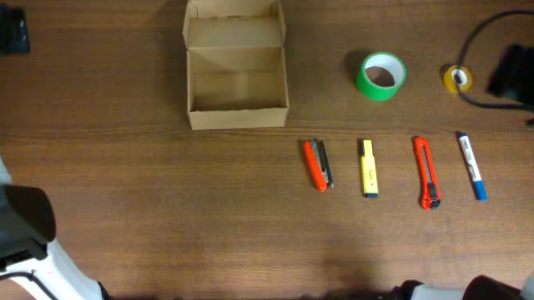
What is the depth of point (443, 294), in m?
0.60
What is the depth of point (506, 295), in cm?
42.0
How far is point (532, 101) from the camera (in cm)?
55.9
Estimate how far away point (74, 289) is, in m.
0.61
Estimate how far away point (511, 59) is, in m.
0.58
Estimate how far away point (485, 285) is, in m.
0.46
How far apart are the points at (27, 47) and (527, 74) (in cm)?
66.2
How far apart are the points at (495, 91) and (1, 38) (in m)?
0.66
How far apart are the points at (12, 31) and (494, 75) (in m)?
0.64
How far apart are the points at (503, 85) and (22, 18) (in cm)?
65.5
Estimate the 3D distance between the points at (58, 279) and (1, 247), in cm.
10.6
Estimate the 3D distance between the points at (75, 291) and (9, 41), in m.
0.35
